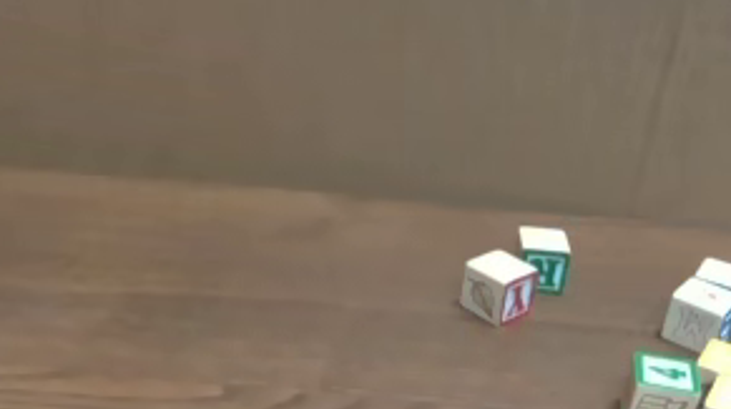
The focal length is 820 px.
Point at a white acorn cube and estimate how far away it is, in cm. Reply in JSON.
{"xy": [498, 277], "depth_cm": 46.0}
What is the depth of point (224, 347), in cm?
43.2
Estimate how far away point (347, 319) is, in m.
0.466
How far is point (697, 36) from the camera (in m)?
0.551
